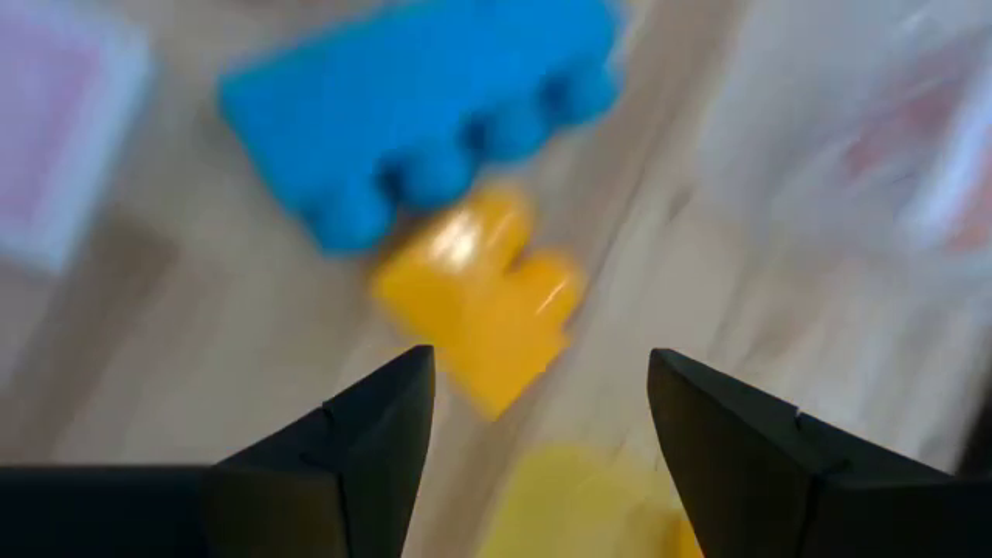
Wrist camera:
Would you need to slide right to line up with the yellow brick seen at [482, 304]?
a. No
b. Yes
a
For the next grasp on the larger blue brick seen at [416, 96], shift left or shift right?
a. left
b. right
a
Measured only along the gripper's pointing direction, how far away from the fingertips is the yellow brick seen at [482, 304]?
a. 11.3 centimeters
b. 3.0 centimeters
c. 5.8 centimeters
c
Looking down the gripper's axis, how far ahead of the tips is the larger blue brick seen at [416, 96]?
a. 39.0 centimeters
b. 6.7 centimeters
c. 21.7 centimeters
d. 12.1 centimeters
b
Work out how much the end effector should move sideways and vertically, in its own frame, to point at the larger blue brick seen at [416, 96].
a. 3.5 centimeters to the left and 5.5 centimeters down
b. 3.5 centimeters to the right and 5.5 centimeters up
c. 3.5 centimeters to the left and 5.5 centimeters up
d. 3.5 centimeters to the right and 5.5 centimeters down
c
